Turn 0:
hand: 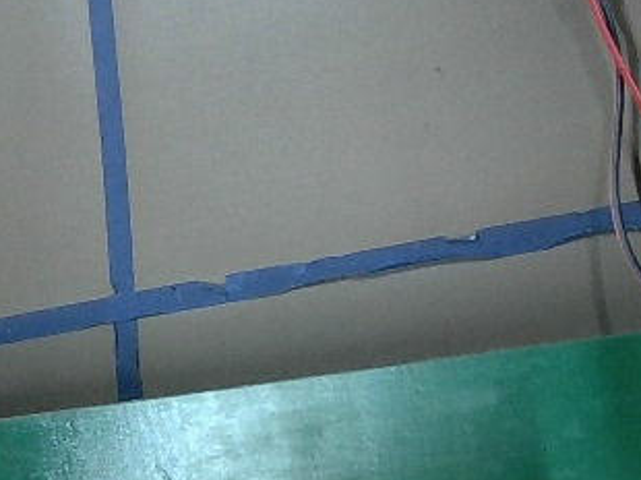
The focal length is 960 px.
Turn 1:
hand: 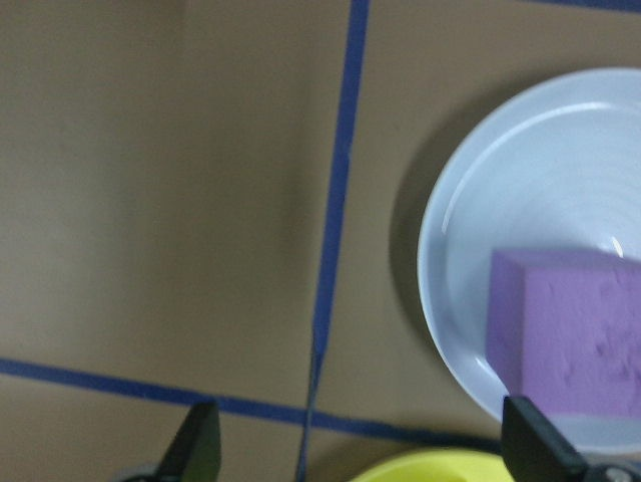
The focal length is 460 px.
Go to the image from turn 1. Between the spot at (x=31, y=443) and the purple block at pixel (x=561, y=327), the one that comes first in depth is the purple block at pixel (x=561, y=327).
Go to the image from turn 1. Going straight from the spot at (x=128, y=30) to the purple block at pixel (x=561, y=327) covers 27 centimetres.
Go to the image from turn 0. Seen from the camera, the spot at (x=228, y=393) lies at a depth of 25 centimetres.
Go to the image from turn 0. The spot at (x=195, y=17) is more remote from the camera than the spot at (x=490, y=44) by 5 centimetres.
